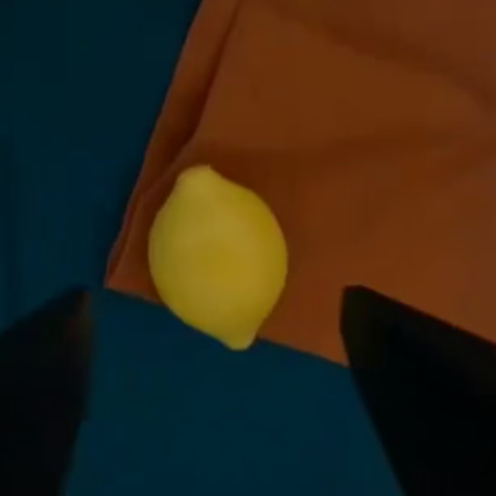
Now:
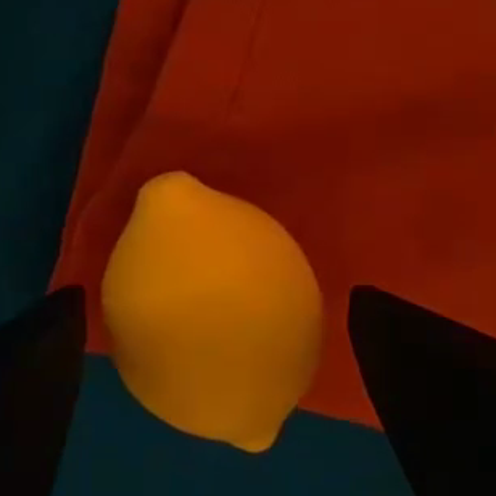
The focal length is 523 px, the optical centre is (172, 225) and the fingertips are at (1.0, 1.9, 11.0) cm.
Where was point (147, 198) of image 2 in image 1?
[183, 180]
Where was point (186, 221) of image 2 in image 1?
[207, 194]
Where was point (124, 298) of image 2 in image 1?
[164, 241]
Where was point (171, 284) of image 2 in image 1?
[195, 232]
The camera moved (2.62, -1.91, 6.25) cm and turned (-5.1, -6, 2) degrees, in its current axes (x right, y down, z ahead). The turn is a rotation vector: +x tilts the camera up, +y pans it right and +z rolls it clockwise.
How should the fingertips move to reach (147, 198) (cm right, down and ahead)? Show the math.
Same point in image 1: (183, 180)
Lens distortion: small
Corrected for the turn = (183, 180) rotated by (5.1, 6, -2) degrees = (236, 131)
Disparity in x = 236 − 147 = 89 px
Pixels from centre = 236 − 172 = 64 px
Depth = (focal length × move right − pixels from centre × move ahead) ÷ disparity = (523 × 2.62 − 64 × 6.25) ÷ 89 = (1370.26 − 400) ÷ 89 = 970.26 ÷ 89 = 10.9 cm
Right of the camera = (x − centre x) × depth ÷ focal length = (147 − 172) × 10.9 ÷ 523 = -0.5 cm
Down from the camera = (y − centre y) × depth ÷ focal length = (198 − 225) × 10.9 ÷ 523 = -0.6 cm
Offset = (right, down, depth) − fingertips = (-0.5, -0.6, 10.9) − (1.0, 1.9, 11.0) = (-1.5, -2.5, -0.1) cm
Between the fingers? no
